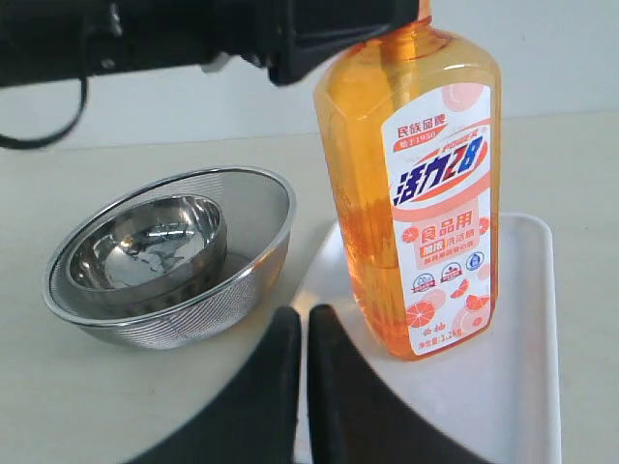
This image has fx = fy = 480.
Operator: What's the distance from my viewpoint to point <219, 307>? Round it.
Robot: Estimated at 35 centimeters.
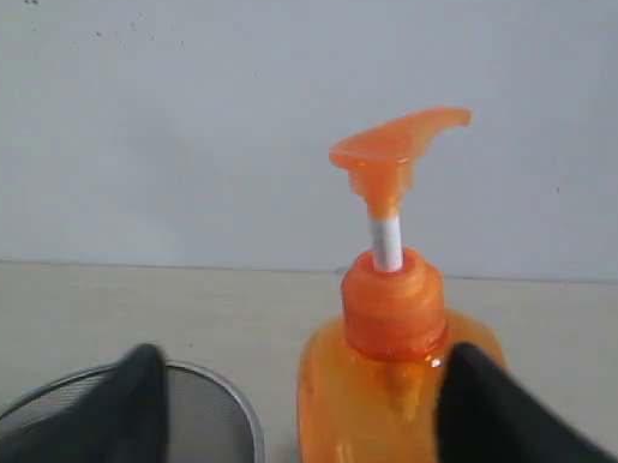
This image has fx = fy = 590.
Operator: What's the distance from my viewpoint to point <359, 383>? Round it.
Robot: Estimated at 21 centimeters.
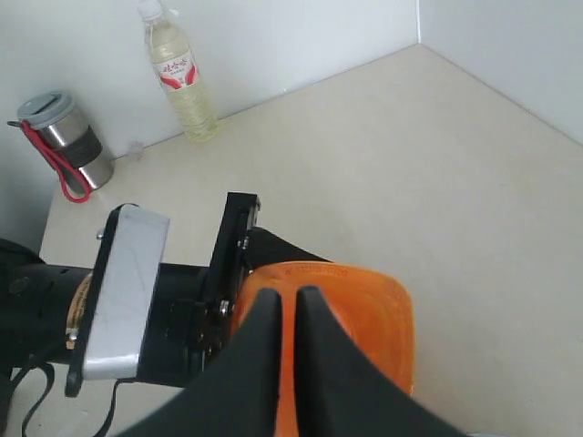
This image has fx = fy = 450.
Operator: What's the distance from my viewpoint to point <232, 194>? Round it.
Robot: Estimated at 31 centimeters.
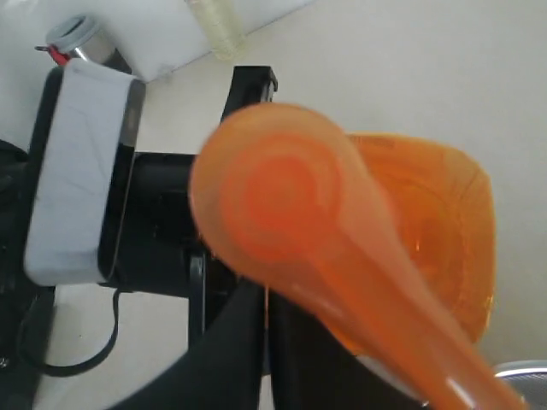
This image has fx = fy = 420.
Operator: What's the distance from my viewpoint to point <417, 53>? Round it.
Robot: Estimated at 57 centimeters.
